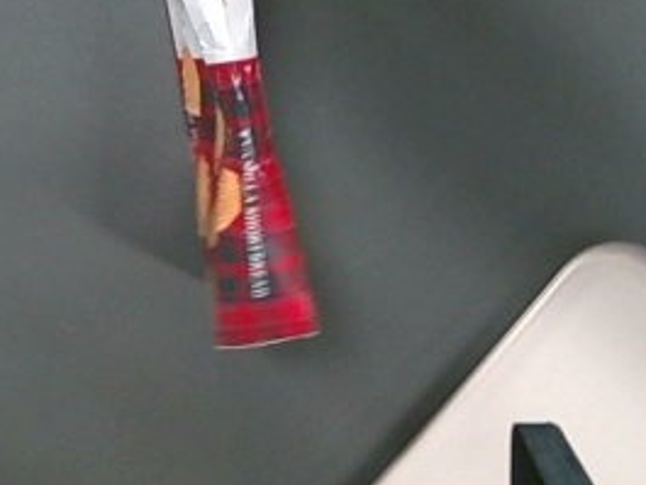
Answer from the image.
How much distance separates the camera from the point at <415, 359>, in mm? Somewhere near 524 millimetres.
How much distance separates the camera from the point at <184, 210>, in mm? I'd estimate 490 millimetres.
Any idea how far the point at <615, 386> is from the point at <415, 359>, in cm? Straight line: 11.5 centimetres.
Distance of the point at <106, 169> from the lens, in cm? Roughly 48.0 centimetres from the viewpoint.
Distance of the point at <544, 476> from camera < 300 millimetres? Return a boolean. True
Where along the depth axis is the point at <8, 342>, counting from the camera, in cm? Looks like 49.3 centimetres.
